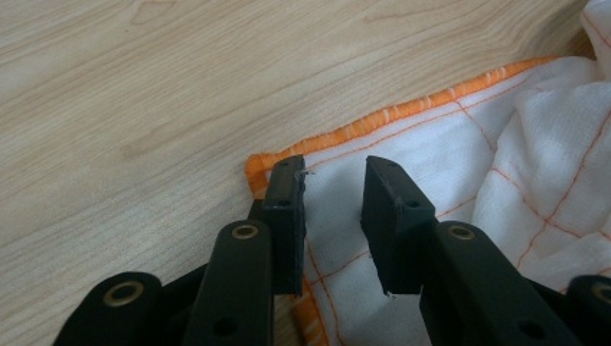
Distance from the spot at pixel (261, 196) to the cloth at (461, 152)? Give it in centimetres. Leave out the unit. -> 8
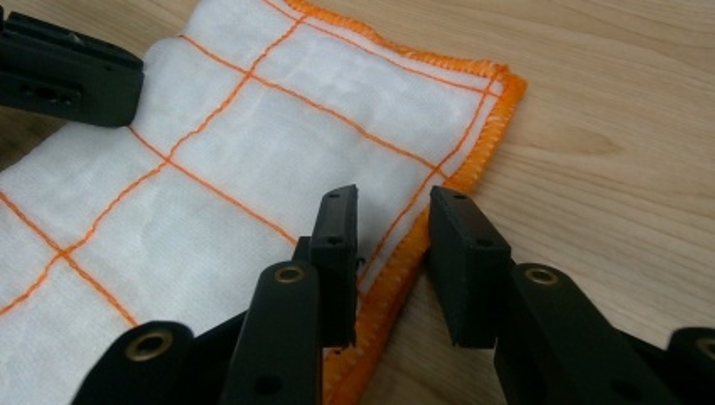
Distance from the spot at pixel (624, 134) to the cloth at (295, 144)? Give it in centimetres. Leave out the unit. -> 11
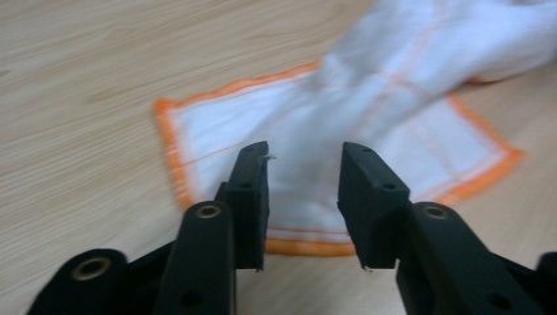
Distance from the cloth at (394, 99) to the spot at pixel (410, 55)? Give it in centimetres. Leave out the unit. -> 3
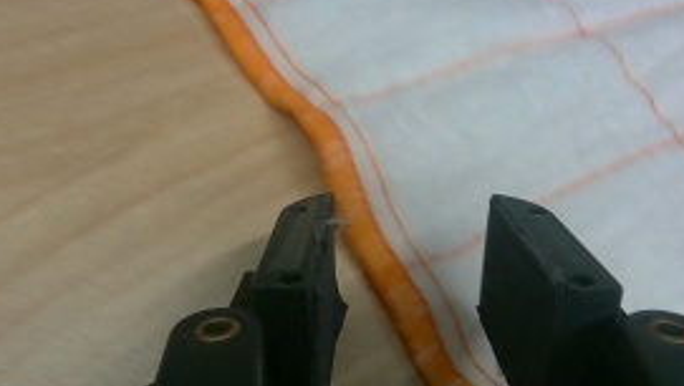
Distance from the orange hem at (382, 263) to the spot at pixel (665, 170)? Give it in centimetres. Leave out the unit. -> 8
